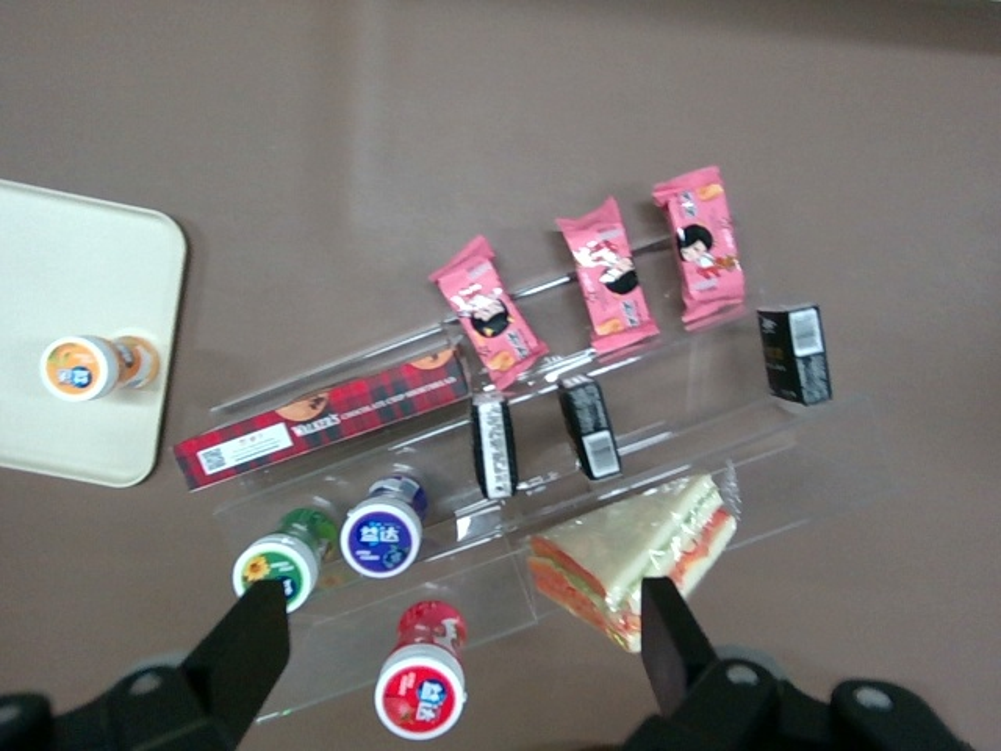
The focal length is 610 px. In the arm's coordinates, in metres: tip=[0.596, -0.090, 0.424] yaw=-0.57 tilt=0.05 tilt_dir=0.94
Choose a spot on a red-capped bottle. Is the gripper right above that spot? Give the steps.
Red-capped bottle: pixel (423, 690)
Where the gripper would land: (495, 417)
Error right in the image ≈ -0.046 m
Error up in the image ≈ -0.155 m
Image right, in the arm's axes = (cos(yaw), sin(yaw)) = (cos(-0.57), sin(-0.57)) = (0.842, -0.540)
Image up, in the arm's axes = (-sin(yaw), cos(yaw)) = (0.540, 0.842)
Move = error right × image right + error up × image up = -0.046 × (0.842, -0.540) + (-0.155) × (0.540, 0.842) = (-0.122, -0.106) m
Target = tip + move = (0.596, -0.090) + (-0.122, -0.106) = (0.474, -0.196) m
Length of the move = √((-0.122)² + (-0.106)²) = 0.162 m
Lined up (within 0.02 m)? 0.162 ≥ 0.02, so no
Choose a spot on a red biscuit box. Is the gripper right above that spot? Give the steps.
Red biscuit box: pixel (322, 423)
Where the gripper would land: (495, 417)
Error right in the image ≈ -0.136 m
Error up in the image ≈ -0.006 m
Image right, in the arm's axes = (cos(yaw), sin(yaw)) = (cos(-0.57), sin(-0.57)) = (0.842, -0.540)
Image up, in the arm's axes = (-sin(yaw), cos(yaw)) = (0.540, 0.842)
Move = error right × image right + error up × image up = -0.136 × (0.842, -0.540) + (-0.006) × (0.540, 0.842) = (-0.118, 0.068) m
Target = tip + move = (0.596, -0.090) + (-0.118, 0.068) = (0.478, -0.022) m
Length of the move = √((-0.118)² + 0.068²) = 0.136 m
Lined up (within 0.02 m)? 0.136 ≥ 0.02, so no
